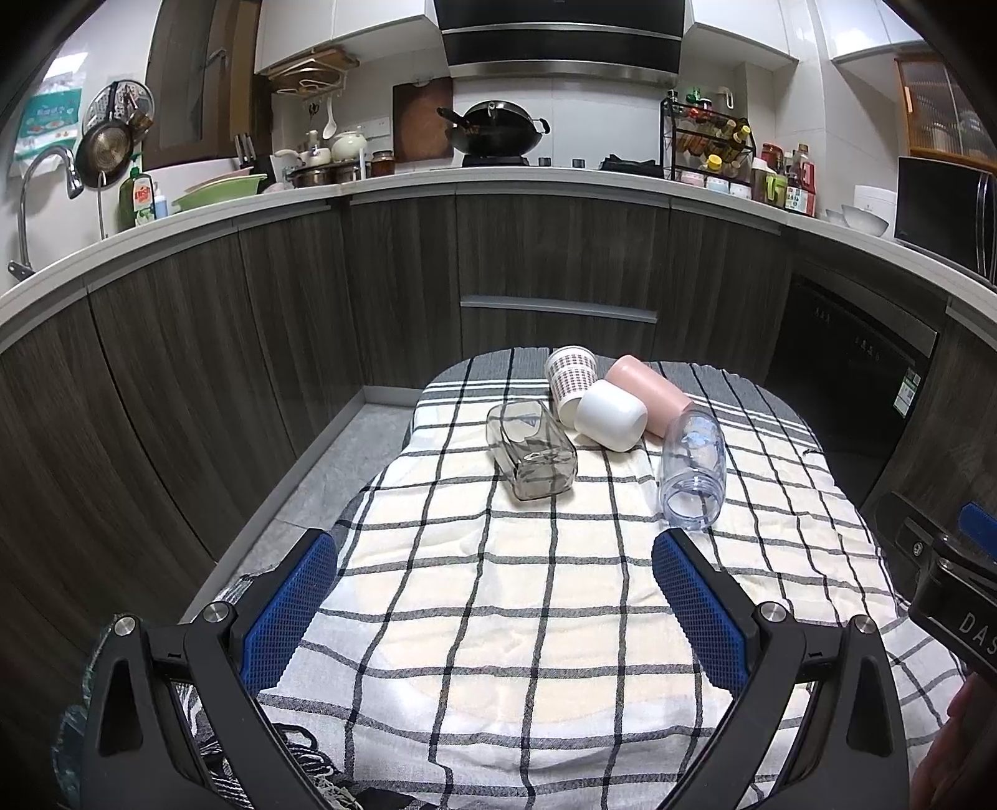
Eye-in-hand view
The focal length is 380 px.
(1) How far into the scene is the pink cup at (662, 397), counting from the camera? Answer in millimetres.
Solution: 420 millimetres.
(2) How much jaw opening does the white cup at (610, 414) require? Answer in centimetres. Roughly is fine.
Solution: 8 centimetres.
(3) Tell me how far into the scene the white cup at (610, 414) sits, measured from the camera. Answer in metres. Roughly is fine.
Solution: 0.40 metres.
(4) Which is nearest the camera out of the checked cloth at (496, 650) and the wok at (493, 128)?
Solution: The checked cloth.
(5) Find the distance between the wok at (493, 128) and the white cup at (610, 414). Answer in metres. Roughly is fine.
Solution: 1.06 metres.
